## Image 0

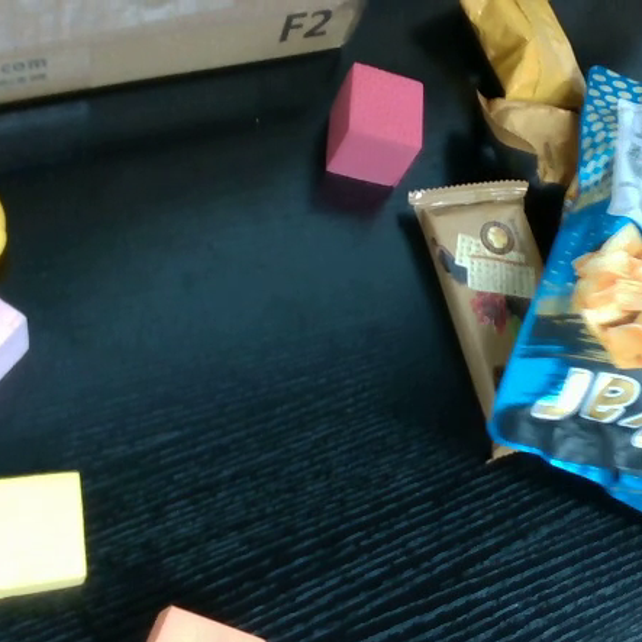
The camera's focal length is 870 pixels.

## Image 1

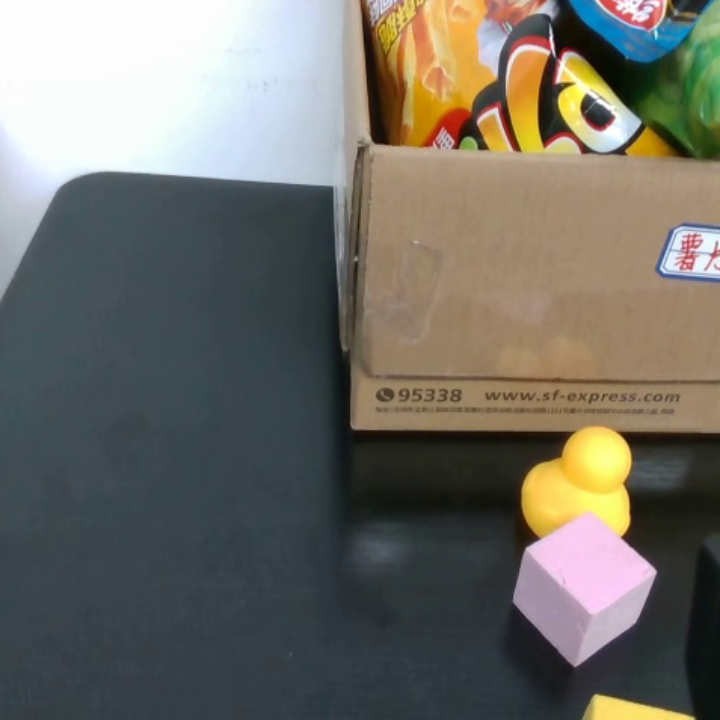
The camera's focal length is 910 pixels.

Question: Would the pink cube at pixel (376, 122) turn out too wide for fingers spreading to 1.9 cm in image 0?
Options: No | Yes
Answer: Yes

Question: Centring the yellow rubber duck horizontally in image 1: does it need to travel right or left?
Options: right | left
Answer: left

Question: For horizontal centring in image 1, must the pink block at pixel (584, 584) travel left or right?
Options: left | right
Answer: left

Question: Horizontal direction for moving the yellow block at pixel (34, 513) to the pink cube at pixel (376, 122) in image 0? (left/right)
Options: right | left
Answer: right

